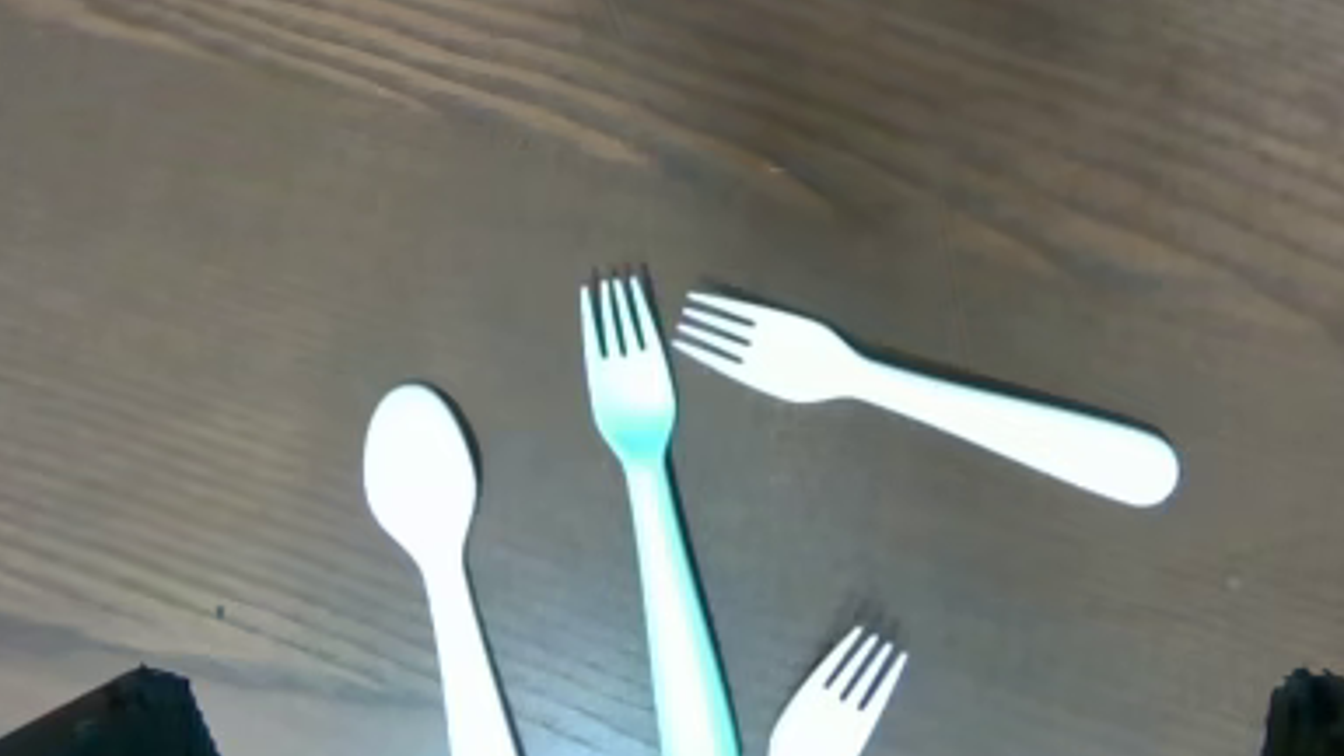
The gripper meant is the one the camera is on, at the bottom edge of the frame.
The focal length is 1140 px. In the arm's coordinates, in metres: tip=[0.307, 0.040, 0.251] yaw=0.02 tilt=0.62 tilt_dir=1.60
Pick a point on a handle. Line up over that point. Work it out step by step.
Handle: at (687, 666)
Where the gripper would land: (718, 577)
Gap right in the image ≈ -0.010 m
Gap up in the image ≈ -0.027 m
Image right, in the arm's axes = (cos(yaw), sin(yaw)) = (cos(0.02), sin(0.02)) = (1.000, 0.020)
Image up, in the arm's axes = (-sin(yaw), cos(yaw)) = (-0.020, 1.000)
Move = gap right × image right + gap up × image up = -0.010 × (1.000, 0.020) + (-0.027) × (-0.020, 1.000) = (-0.009, -0.027) m
Goal = tip + move = (0.307, 0.040) + (-0.009, -0.027) = (0.298, 0.013) m
Distance to move = √((-0.009)² + (-0.027)²) = 0.028 m
Lined up before the move (within 0.02 m)? 0.028 ≥ 0.02, so no
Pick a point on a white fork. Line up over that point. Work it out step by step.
White fork: at (750, 337)
Where the gripper would land: (718, 577)
Gap right in the image ≈ 0.008 m
Gap up in the image ≈ 0.075 m
Image right, in the arm's axes = (cos(yaw), sin(yaw)) = (cos(0.02), sin(0.02)) = (1.000, 0.020)
Image up, in the arm's axes = (-sin(yaw), cos(yaw)) = (-0.020, 1.000)
Move = gap right × image right + gap up × image up = 0.008 × (1.000, 0.020) + 0.075 × (-0.020, 1.000) = (0.007, 0.075) m
Goal = tip + move = (0.307, 0.040) + (0.007, 0.075) = (0.314, 0.115) m
Distance to move = √(0.007² + 0.075²) = 0.075 m
Lined up before the move (within 0.02 m)? 0.075 ≥ 0.02, so no
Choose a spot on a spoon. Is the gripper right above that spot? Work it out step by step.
Spoon: at (421, 488)
Where the gripper would land: (718, 577)
Gap right in the image ≈ -0.094 m
Gap up in the image ≈ 0.026 m
Image right, in the arm's axes = (cos(yaw), sin(yaw)) = (cos(0.02), sin(0.02)) = (1.000, 0.020)
Image up, in the arm's axes = (-sin(yaw), cos(yaw)) = (-0.020, 1.000)
Move = gap right × image right + gap up × image up = -0.094 × (1.000, 0.020) + 0.026 × (-0.020, 1.000) = (-0.095, 0.024) m
Goal = tip + move = (0.307, 0.040) + (-0.095, 0.024) = (0.212, 0.064) m
Distance to move = √((-0.095)² + 0.024²) = 0.098 m
Lined up (within 0.02 m)? 0.098 ≥ 0.02, so no
